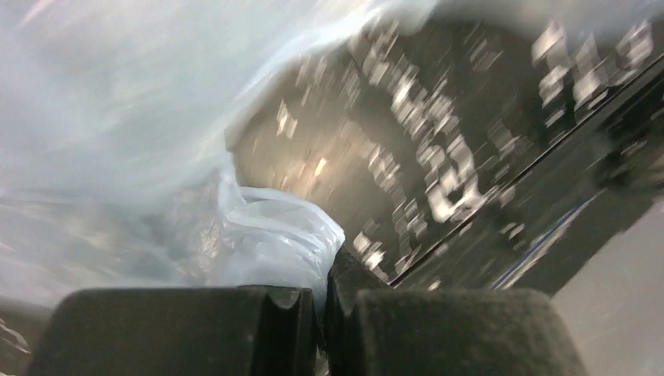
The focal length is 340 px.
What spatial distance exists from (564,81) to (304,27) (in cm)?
22.6

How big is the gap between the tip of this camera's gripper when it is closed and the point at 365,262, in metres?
0.086

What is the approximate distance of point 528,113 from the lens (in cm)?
26.5

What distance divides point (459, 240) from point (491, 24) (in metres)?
0.159

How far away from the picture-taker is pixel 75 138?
0.154 meters

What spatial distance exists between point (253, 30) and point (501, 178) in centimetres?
20.8

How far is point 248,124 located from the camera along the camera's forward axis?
0.612 feet

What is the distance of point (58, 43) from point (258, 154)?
10.1cm

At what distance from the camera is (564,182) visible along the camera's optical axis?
0.953ft

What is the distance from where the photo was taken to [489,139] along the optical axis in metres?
0.252

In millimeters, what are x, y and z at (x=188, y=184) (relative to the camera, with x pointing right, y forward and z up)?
(-72, 178, 4)

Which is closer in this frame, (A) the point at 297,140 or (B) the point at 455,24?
(A) the point at 297,140

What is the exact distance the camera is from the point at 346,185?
0.699 feet

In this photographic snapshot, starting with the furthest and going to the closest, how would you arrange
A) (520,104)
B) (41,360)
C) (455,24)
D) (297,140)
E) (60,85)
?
(520,104), (455,24), (297,140), (60,85), (41,360)

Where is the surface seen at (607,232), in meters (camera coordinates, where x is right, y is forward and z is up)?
(0.270, 0.321, -0.039)

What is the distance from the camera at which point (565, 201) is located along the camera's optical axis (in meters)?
0.294

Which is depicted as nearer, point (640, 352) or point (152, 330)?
point (152, 330)

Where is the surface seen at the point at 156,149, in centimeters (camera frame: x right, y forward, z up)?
(-8.5, 16.9, 2.1)

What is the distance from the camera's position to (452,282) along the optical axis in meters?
0.256

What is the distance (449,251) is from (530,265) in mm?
91

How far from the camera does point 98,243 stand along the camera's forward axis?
165mm

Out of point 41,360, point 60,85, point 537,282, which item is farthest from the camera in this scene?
point 537,282

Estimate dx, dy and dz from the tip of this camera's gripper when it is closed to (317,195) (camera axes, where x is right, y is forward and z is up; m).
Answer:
(-0.003, 0.057, 0.015)

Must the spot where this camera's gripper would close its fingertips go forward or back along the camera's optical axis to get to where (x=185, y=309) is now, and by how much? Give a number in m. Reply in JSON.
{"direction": "back", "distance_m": 0.117}

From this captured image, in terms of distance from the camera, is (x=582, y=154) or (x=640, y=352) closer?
(x=582, y=154)

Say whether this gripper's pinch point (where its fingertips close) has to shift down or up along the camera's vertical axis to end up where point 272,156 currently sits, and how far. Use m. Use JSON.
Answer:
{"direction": "up", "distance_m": 0.038}

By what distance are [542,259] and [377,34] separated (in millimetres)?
235
